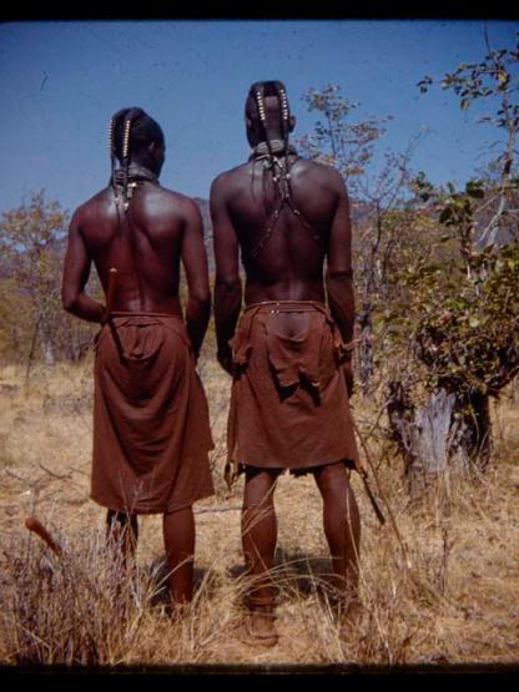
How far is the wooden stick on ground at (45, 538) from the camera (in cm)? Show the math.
Edges: (25, 519), (61, 552)
Actual size ~ 17.3 cm
Size in the image = sqrt((61 - 25)**2 + (552 - 519)**2) = 49 px
Focal length ~ 680 px
Depth = focal length * actual size / size in the image = 680 * 17.3 / 49 = 240.1 cm
